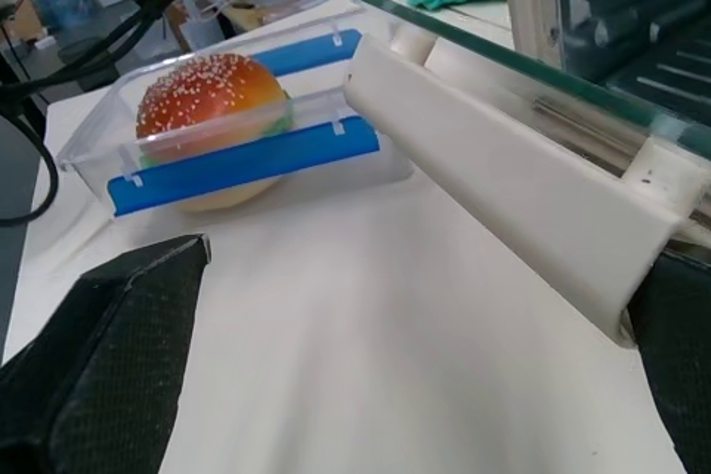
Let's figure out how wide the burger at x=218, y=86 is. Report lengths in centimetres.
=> 8.5 cm
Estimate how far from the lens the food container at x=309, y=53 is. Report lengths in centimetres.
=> 42.6 cm
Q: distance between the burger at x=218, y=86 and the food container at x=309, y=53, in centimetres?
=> 11.1 cm
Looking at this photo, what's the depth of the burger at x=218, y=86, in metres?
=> 0.332 m
